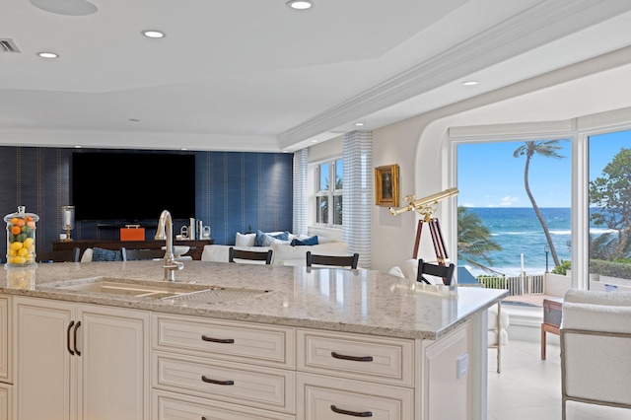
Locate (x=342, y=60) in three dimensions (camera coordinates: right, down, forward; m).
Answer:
(0.18, -0.97, 3.60)

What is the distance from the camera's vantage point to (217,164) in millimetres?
10680

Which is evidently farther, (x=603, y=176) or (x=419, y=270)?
(x=603, y=176)

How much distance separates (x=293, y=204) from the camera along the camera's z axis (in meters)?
11.0

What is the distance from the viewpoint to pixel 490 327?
461 centimetres

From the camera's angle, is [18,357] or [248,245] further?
[248,245]

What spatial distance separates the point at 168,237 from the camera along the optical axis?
3143 millimetres

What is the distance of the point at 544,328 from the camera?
15.7ft

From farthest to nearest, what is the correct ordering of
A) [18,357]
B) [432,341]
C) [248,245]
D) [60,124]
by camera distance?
[248,245], [60,124], [18,357], [432,341]

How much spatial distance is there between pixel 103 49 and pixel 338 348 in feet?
7.72

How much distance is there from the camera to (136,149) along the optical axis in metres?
10.2

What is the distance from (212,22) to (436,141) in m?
3.89

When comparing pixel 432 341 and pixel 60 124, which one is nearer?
pixel 432 341

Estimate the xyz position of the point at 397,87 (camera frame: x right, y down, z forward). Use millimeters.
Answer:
(775, -1155, 5207)

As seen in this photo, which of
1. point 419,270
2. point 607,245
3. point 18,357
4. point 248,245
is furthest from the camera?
point 248,245

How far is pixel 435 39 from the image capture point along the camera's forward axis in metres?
3.98

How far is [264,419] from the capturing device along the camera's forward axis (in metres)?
2.15

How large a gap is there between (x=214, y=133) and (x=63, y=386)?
713cm

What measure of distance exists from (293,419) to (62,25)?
2.26 m

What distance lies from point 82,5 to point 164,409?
1860 millimetres

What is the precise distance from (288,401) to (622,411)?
2.63 m

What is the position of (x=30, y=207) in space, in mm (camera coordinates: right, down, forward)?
(-5094, -44, 9875)

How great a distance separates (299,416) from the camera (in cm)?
208
